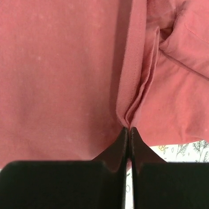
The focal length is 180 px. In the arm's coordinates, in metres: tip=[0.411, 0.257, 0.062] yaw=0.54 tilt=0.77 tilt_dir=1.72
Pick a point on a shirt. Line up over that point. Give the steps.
Shirt: pixel (55, 75)
Going straight down, the gripper lands at: (121, 123)
Gap right in the picture ≈ -0.057 m
Gap up in the picture ≈ 0.047 m
Picture right, in the arm's axes = (cos(yaw), sin(yaw)) = (cos(0.54), sin(0.54)) = (0.858, 0.514)
Picture up, in the arm's axes = (-sin(yaw), cos(yaw)) = (-0.514, 0.858)
Move = gap right × picture right + gap up × picture up = -0.057 × (0.858, 0.514) + 0.047 × (-0.514, 0.858) = (-0.073, 0.011) m
Goal = tip + move = (0.411, 0.257) + (-0.073, 0.011) = (0.338, 0.268) m
Distance to move = √((-0.073)² + 0.011²) = 0.074 m
Lined up before the move (within 0.02 m)? 0.074 ≥ 0.02, so no
